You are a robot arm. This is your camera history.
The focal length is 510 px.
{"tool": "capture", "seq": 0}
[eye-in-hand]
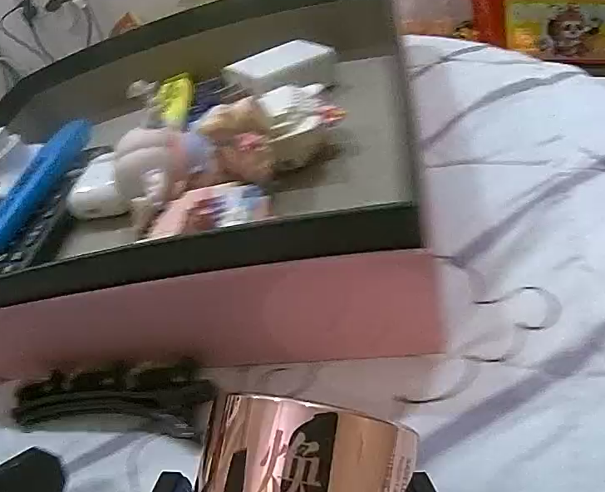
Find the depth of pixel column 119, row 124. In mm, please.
337 mm
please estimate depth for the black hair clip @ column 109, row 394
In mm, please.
168 mm
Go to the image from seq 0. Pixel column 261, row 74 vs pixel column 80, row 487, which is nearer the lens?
pixel column 80, row 487
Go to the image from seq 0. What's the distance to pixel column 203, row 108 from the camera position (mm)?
277 mm
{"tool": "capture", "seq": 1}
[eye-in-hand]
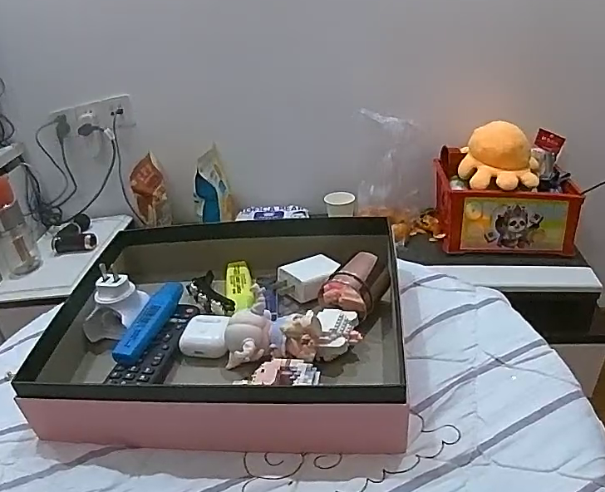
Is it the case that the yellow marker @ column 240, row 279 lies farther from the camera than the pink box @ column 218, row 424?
yes
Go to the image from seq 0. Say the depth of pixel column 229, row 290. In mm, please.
143 mm
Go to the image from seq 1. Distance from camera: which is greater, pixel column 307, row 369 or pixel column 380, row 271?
pixel column 380, row 271
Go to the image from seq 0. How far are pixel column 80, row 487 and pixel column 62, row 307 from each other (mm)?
64 mm
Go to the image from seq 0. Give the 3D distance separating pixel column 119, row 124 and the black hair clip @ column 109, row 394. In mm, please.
226 mm
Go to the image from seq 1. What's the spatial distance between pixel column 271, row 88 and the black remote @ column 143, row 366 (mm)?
977 mm
